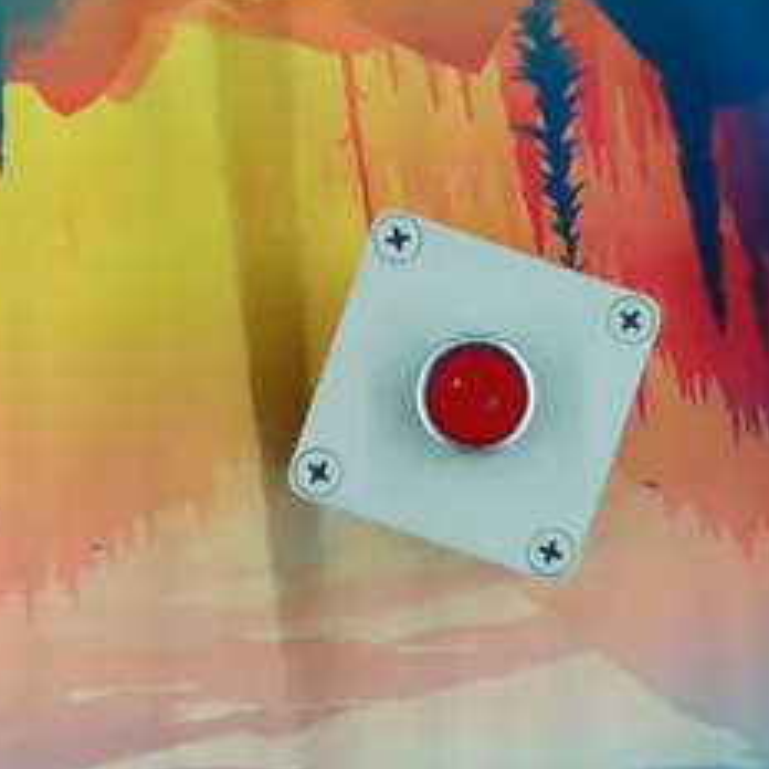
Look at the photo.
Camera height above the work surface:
440 millimetres
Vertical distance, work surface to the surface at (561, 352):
80 millimetres
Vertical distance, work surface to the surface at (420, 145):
0 millimetres
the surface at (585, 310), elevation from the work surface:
79 millimetres
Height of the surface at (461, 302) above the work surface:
79 millimetres
